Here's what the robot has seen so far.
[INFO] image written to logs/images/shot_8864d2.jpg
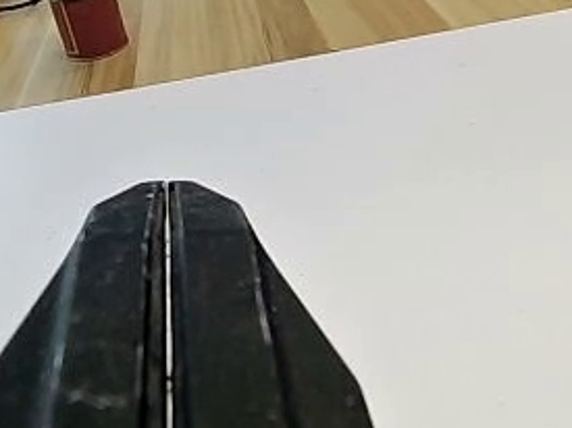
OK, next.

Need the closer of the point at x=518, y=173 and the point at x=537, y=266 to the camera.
the point at x=537, y=266

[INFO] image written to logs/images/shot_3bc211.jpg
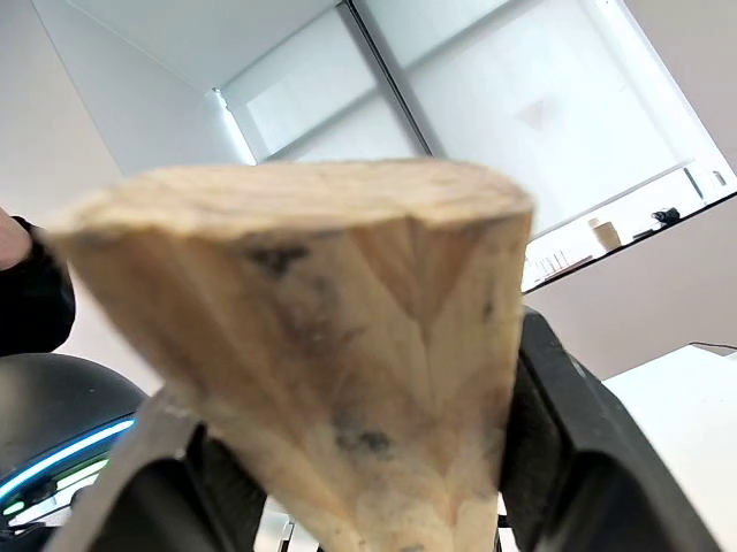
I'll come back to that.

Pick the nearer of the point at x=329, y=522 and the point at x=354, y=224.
the point at x=354, y=224

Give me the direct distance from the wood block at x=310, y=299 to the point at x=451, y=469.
roughly 4.0 centimetres

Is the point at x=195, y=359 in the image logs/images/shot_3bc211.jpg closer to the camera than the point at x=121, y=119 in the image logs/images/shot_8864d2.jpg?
yes

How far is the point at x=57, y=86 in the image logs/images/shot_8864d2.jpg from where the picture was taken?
roughly 44.0 centimetres

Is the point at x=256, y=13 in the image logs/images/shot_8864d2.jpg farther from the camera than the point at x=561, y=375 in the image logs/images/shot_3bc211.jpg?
yes

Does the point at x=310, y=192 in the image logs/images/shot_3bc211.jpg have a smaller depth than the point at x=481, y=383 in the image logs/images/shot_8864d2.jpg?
yes

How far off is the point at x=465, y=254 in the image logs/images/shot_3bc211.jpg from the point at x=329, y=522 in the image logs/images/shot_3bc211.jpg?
roughly 5.6 centimetres

